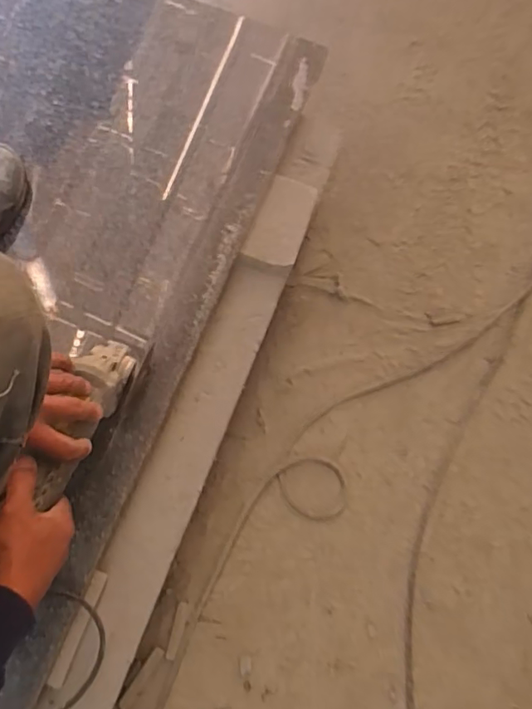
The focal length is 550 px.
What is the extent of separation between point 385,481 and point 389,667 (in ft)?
0.90

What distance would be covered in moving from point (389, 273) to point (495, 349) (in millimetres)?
208

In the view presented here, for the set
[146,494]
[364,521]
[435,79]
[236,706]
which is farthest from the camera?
[435,79]

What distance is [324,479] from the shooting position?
2.919 feet

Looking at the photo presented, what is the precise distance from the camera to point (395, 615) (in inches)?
33.88

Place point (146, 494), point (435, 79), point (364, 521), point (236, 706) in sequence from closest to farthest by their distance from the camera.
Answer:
1. point (146, 494)
2. point (236, 706)
3. point (364, 521)
4. point (435, 79)

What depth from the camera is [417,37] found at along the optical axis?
116.6 cm

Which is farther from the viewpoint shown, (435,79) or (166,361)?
(435,79)

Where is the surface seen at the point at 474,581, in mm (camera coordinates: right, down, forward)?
(291, 355, 904)

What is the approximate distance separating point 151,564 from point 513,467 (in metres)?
0.62

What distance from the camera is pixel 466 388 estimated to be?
1.00 m

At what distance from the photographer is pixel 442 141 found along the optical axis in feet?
3.69

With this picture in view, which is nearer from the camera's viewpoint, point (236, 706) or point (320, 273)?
point (236, 706)

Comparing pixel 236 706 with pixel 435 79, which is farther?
pixel 435 79

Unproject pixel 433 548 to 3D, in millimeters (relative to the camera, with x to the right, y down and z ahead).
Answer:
(233, 308, 901)

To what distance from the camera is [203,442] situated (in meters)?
0.73

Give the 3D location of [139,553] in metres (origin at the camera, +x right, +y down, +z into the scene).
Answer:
(-0.169, 0.261, 0.662)

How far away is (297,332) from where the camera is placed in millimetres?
947

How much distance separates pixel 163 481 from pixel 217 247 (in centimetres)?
32.1

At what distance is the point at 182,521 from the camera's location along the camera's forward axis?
27.00 inches

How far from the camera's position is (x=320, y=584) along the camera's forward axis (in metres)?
0.85

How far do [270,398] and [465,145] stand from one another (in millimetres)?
586

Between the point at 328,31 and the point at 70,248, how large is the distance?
710 millimetres
